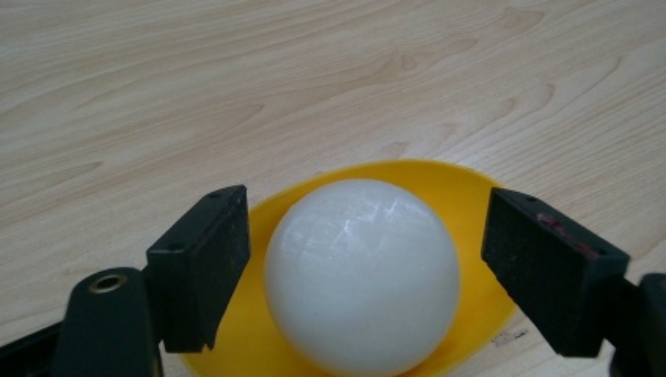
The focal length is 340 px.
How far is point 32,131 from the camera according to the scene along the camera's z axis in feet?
0.66

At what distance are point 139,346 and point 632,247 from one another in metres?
0.23

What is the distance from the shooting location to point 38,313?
155 mm

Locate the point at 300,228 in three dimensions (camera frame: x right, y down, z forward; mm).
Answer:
(-8, 11, 91)

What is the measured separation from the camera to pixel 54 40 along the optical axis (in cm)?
23.5

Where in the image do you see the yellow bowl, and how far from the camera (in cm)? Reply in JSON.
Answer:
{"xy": [462, 195], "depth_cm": 13.4}

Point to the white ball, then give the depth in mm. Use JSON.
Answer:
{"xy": [362, 275], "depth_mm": 85}

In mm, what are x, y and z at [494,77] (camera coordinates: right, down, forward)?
(111, -75, 232)

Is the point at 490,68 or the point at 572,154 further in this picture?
the point at 490,68

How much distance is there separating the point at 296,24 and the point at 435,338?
229 mm

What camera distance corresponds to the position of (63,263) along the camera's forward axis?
0.17 metres

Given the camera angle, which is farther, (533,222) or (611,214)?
(611,214)

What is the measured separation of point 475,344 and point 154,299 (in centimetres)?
9.1

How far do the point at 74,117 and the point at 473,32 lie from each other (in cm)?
27.7

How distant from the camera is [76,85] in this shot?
0.22 meters

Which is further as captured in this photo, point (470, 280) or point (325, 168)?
point (325, 168)

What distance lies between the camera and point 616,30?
0.26m

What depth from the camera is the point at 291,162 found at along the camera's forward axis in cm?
19.6

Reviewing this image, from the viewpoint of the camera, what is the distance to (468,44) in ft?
0.81
